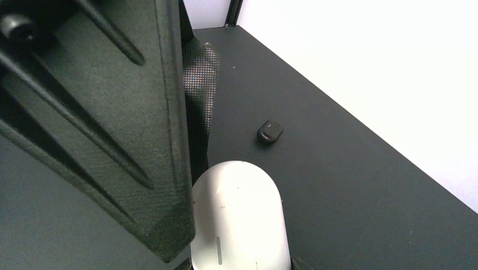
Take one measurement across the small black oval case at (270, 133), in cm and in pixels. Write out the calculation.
Real size: about 3.8 cm
Edge pixels: (262, 126), (277, 139)
Apparent size = sqrt((277 - 262)^2 + (139 - 126)^2) = 20 px
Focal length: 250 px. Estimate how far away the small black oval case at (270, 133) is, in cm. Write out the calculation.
Distance = focal length * real size / apparent size = 250 * 3.8 / 20 = 47.5 cm
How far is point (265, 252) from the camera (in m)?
0.092
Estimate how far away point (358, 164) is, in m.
0.508
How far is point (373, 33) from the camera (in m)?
0.550
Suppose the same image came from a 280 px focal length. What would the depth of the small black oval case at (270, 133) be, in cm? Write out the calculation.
Distance = focal length * real size / apparent size = 280 * 3.8 / 20 = 53.2 cm
